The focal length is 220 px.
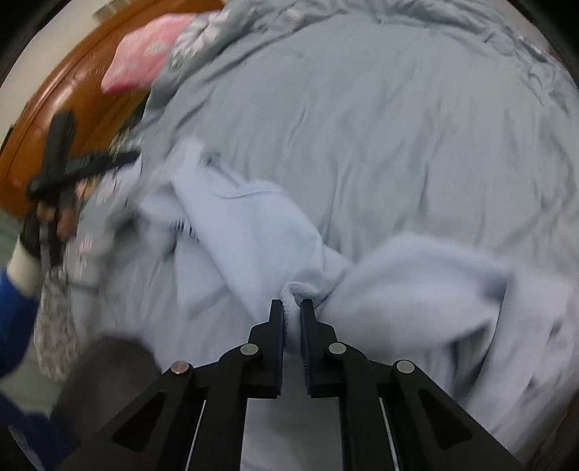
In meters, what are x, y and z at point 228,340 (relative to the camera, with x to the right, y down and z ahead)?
(-0.052, 0.081, 0.179)

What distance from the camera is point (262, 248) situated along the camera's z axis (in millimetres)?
161

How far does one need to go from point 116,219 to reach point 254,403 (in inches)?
17.66

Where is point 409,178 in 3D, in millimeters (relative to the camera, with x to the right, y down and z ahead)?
(101, -58, 159)

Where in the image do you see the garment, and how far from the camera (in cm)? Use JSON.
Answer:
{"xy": [253, 246], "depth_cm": 16.5}

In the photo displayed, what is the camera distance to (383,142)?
18.0 cm

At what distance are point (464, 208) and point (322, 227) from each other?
11.7cm

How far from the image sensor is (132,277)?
0.918 feet

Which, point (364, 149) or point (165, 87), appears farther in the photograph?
point (165, 87)

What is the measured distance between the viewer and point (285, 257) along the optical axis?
152 mm

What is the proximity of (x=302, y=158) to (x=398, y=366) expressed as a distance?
198 mm

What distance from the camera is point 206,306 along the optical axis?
0.199m

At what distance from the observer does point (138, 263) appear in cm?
28.2

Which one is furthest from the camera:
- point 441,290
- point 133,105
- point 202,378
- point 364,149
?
point 133,105

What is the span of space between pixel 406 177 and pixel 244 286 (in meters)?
0.156

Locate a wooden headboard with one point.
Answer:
[72, 83]

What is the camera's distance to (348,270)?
14.0 centimetres

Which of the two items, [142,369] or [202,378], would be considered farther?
[142,369]

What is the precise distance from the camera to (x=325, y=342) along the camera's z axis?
3.17 inches
